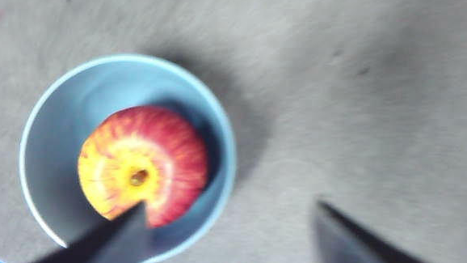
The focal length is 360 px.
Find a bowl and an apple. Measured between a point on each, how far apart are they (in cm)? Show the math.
Bowl: pixel (54, 117), depth: about 22.3 cm
Apple: pixel (143, 165), depth: about 20.4 cm
Offset across the image: about 6.5 cm
Depth offset = 22.3 - 20.4 = 1.9 cm
Straight-line distance = sqrt(offset across the image^2 + depth offset^2) = sqrt(6.5^2 + 1.9^2) = 6.8 cm
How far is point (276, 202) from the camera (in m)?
0.274
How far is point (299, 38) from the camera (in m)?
0.271
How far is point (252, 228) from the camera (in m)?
0.273
